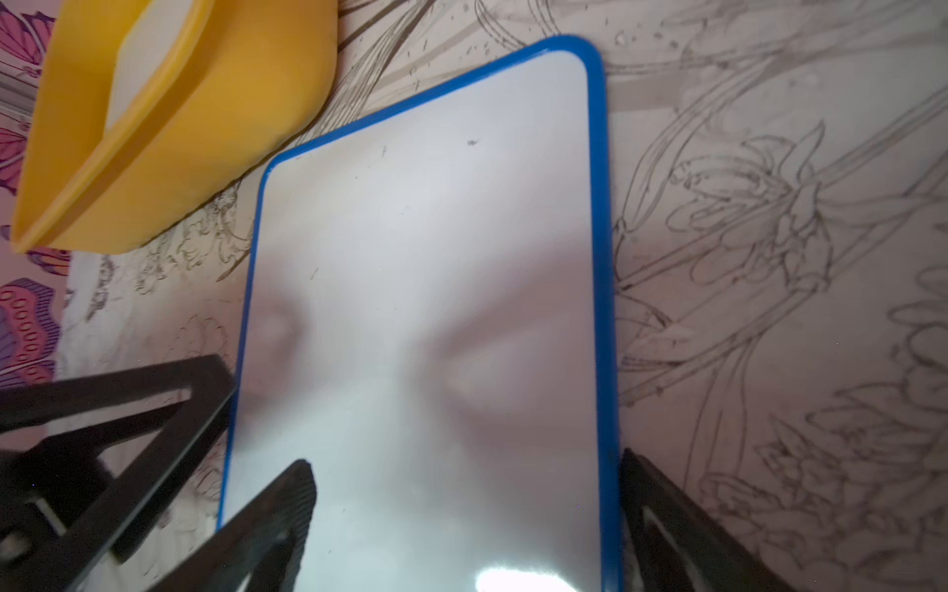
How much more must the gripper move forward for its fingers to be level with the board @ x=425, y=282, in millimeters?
Around 69mm to go.
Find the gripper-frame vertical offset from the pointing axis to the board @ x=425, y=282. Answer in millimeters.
Move the gripper 25mm up.
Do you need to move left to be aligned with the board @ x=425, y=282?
yes
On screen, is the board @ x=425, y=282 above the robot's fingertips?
Yes.
